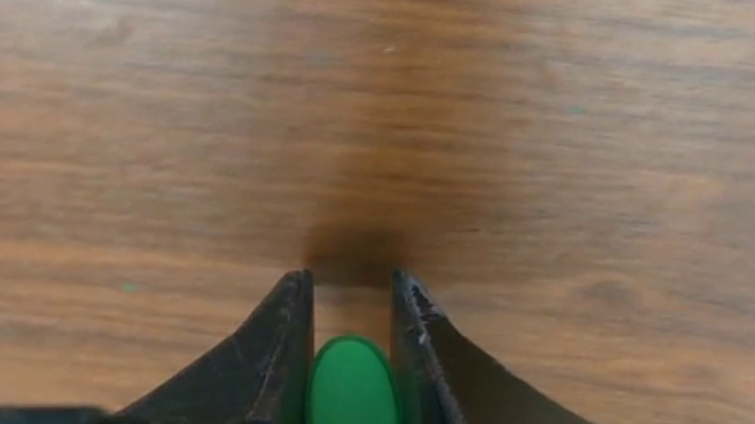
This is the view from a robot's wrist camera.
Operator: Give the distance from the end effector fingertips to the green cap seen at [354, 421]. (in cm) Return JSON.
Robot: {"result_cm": 4.0}
